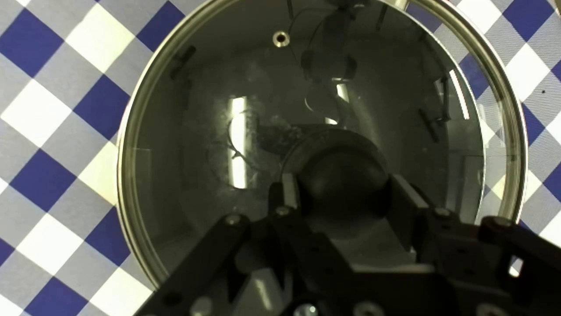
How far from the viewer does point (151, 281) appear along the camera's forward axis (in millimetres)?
202

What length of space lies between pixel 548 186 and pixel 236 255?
1.289ft

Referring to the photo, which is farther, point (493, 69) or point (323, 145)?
point (493, 69)

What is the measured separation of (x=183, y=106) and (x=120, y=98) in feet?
0.40

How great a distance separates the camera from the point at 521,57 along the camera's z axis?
329mm

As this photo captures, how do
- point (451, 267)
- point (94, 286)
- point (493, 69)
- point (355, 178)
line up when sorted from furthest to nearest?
point (94, 286)
point (493, 69)
point (355, 178)
point (451, 267)

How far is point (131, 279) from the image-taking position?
31.3cm

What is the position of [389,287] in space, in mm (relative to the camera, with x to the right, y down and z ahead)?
(31, 36, 91)

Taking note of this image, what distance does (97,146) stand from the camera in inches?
11.55

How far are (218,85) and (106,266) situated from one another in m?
0.22

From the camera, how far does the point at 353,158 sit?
0.502 ft

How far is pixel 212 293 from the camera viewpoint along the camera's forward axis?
0.09 meters

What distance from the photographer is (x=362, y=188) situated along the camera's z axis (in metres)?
0.15

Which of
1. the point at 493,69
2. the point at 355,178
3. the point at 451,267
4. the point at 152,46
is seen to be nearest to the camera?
the point at 451,267

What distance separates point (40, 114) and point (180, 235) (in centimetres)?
18.9

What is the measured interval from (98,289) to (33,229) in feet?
0.27

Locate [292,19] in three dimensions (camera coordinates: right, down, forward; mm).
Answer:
(8, -86, 197)

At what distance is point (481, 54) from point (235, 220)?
0.18 m

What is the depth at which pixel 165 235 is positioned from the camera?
20.7cm

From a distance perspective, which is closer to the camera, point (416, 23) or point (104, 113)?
point (416, 23)

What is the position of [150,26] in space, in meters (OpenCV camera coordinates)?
(-0.114, -0.116, 0.284)

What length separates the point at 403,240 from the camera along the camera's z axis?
5.63 inches

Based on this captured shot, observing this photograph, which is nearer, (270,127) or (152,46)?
(270,127)
